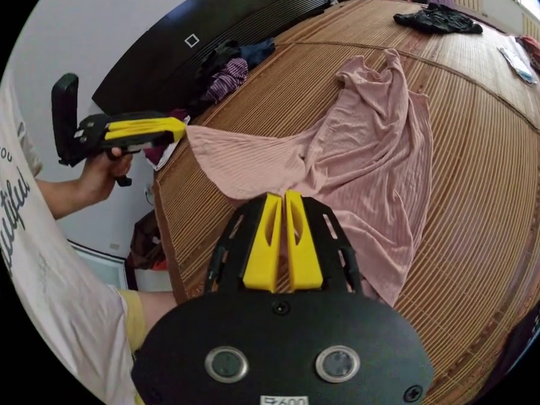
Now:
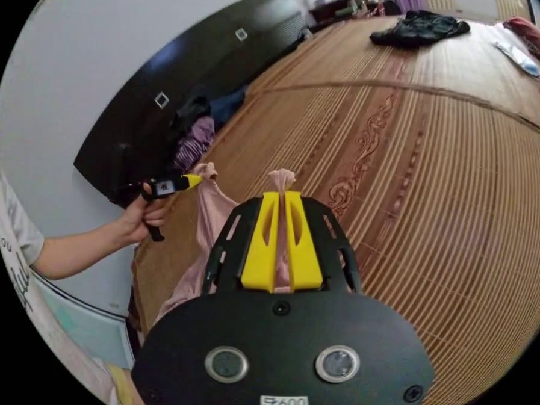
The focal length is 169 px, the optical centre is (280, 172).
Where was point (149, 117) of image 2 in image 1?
[178, 55]
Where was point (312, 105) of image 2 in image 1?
[343, 57]
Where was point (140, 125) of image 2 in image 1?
[168, 62]
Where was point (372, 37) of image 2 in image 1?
[395, 17]
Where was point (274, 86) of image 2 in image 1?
[304, 41]
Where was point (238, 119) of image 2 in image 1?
[272, 62]
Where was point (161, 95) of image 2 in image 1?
[192, 36]
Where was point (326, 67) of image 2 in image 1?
[354, 33]
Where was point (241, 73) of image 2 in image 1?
[268, 26]
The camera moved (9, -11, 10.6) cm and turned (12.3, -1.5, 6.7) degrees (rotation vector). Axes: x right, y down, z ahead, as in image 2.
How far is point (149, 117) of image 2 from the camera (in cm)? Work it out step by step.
Match in image 1: (178, 55)
Lens distortion: too large to triangulate
Depth ~ 69.3 cm
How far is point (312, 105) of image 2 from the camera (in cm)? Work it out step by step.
Match in image 1: (343, 57)
Lens distortion: too large to triangulate
Depth ~ 38.1 cm
